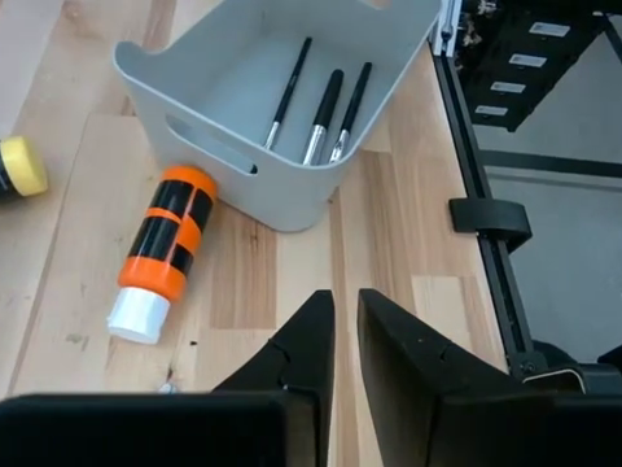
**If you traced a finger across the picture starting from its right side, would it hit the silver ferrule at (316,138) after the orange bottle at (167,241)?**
No

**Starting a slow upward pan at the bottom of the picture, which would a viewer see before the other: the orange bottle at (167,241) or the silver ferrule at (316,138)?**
The orange bottle

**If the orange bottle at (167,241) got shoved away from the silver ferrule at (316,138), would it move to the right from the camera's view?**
No

